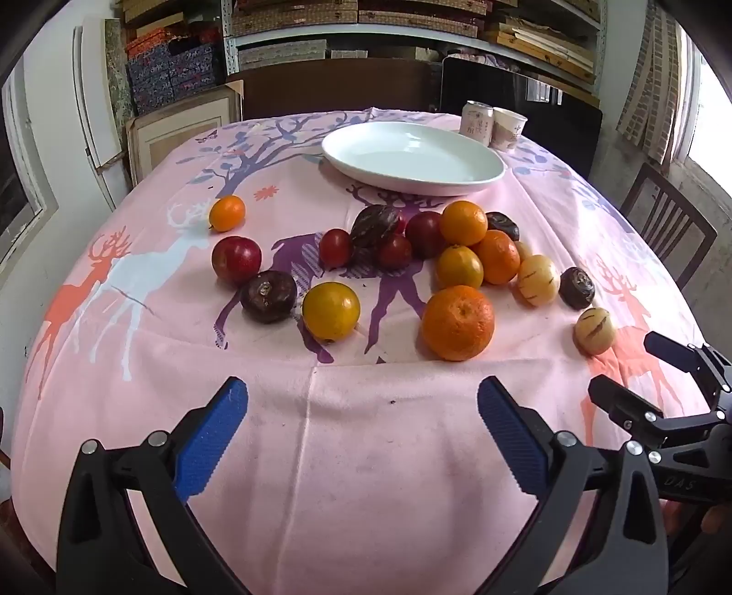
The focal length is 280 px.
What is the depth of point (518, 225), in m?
0.28
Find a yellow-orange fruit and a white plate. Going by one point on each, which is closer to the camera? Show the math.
Yellow-orange fruit: pixel (331, 311), depth ≈ 16.7 cm
White plate: pixel (414, 158), depth ≈ 38.2 cm
Depths: 16.7 < 38.2
Closer to the camera: yellow-orange fruit
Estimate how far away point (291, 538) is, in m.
0.10
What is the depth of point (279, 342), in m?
0.18
